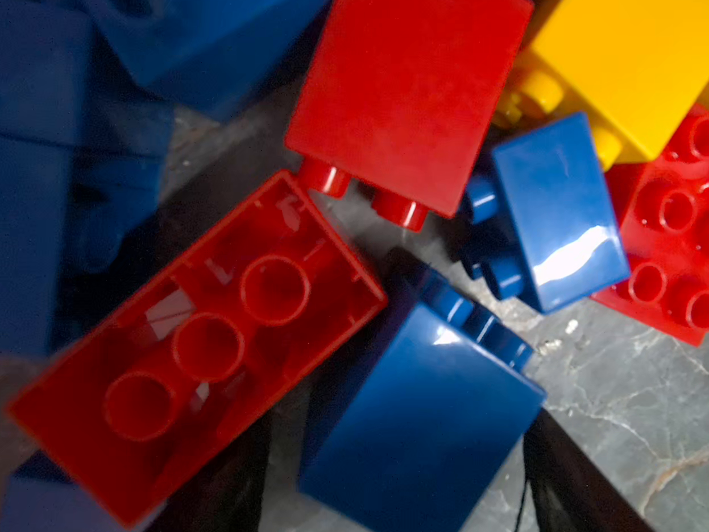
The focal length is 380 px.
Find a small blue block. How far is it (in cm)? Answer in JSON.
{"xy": [49, 521], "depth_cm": 7.7}
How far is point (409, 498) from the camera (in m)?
0.070
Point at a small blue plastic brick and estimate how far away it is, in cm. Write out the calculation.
Location: (542, 248)
Opposite edges: (509, 140), (559, 308)
Apparent size = √((559 - 509)² + (308 - 140)²) = 175 px
True size ≈ 3.1 cm
Distance from the camera = focal length · true size / apparent size = 380 · 3.1 / 175 = 6.7 cm
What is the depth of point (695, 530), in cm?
11.8
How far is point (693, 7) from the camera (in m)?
0.071
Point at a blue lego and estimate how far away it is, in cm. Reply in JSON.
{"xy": [425, 405], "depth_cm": 6.9}
